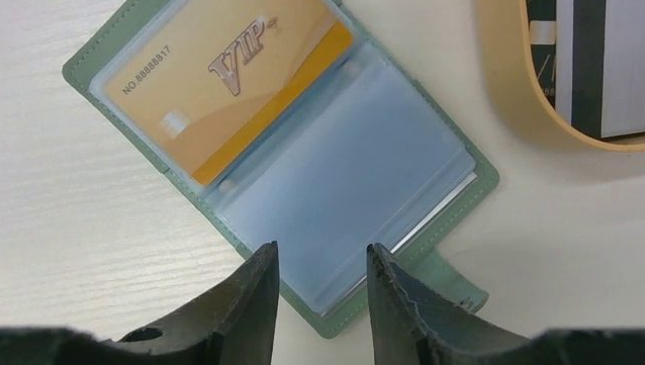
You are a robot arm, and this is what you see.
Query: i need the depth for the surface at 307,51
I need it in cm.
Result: About 17.5 cm
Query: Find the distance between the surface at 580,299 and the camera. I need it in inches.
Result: About 7.6 in
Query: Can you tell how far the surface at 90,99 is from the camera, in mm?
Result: About 181 mm
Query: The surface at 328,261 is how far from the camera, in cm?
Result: About 18.3 cm
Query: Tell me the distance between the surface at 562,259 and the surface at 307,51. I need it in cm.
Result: About 14.4 cm
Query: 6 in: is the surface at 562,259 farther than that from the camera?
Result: Yes
